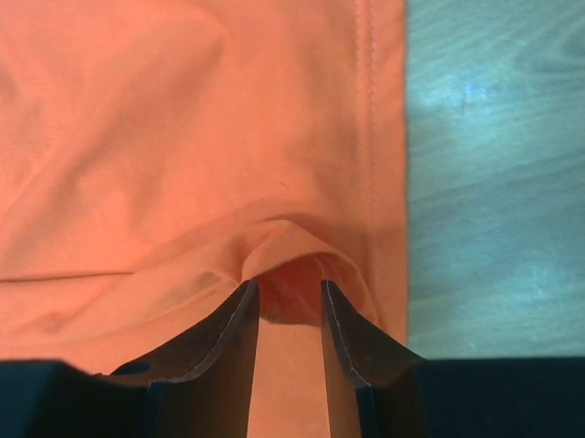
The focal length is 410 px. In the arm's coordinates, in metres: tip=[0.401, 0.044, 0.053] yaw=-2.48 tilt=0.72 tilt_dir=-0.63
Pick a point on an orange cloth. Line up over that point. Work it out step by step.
Orange cloth: at (180, 142)
Going straight down, the gripper lands at: (304, 272)
Offset right in the image: about -0.061 m
Offset up in the image: about 0.055 m
Image right, in the arm's axes = (cos(yaw), sin(yaw)) = (cos(-2.48), sin(-2.48)) = (-0.789, -0.614)
Image up, in the arm's axes = (-sin(yaw), cos(yaw)) = (0.614, -0.789)
Move = offset right * image right + offset up * image up = -0.061 * (-0.789, -0.614) + 0.055 * (0.614, -0.789) = (0.082, -0.006) m
Target = tip + move = (0.401, 0.044) + (0.082, -0.006) = (0.483, 0.038) m
Distance to move = sqrt(0.082^2 + (-0.006)^2) = 0.082 m
Lined up before moving (within 0.02 m)? 0.082 >= 0.02, so no
